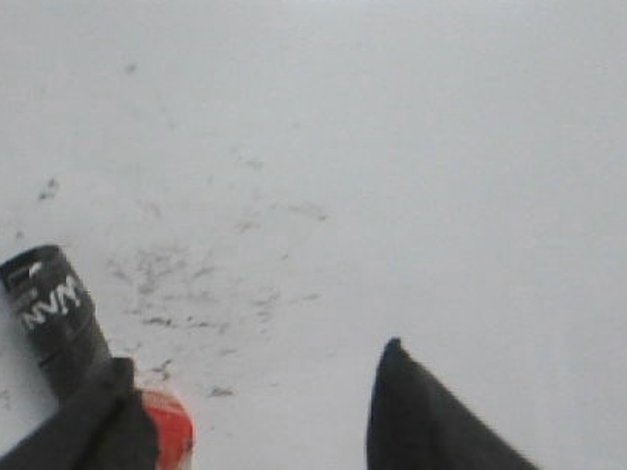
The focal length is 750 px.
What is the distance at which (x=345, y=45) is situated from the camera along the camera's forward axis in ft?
0.71

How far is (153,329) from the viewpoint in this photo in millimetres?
235

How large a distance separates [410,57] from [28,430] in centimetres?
16.6

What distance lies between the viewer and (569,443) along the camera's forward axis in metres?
0.26

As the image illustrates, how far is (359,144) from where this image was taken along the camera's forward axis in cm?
22.6

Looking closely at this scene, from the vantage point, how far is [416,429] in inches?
3.86

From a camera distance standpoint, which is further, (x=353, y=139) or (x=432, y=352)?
(x=432, y=352)

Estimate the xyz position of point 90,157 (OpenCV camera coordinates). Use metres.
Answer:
(-0.066, -0.023, 0.218)

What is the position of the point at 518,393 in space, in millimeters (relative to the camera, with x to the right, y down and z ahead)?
(67, 52, 255)

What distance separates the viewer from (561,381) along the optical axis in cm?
25.6

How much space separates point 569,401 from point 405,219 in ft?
0.28

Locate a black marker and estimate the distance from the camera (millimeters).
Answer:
(56, 321), 203 millimeters

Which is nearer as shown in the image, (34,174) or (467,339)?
(34,174)

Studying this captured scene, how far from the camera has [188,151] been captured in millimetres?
221

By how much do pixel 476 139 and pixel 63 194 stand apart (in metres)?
0.12

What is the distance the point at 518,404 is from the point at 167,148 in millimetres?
142

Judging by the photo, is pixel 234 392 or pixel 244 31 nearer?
pixel 244 31

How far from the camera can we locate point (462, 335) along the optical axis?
24.8 centimetres
